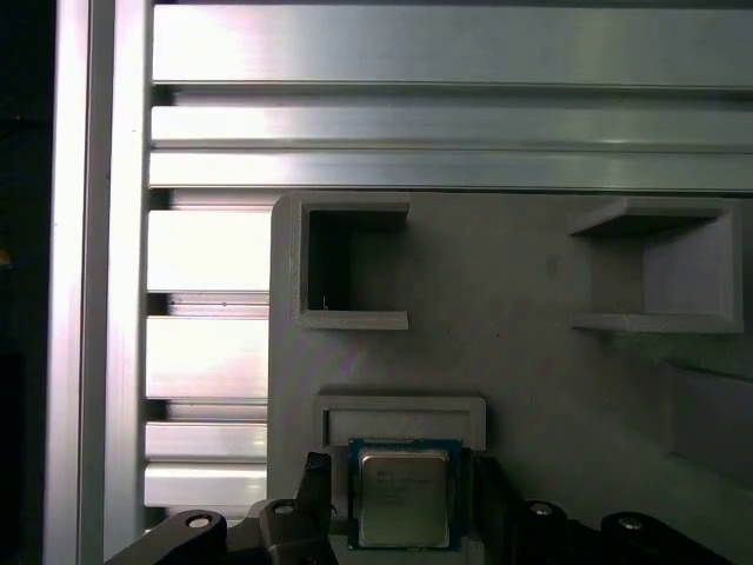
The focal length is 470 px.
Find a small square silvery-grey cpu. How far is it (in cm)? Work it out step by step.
Location: (404, 483)
Endpoints: (359, 498), (448, 498)
Size in pixels = 448 - 359 = 89 px
True size ≈ 2.9 cm
Depth = focal length · true size / size in pixels = 470 · 2.9 / 89 = 15.3 cm
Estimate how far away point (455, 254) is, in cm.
16.8
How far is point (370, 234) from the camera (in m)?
0.17
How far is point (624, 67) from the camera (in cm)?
17.6
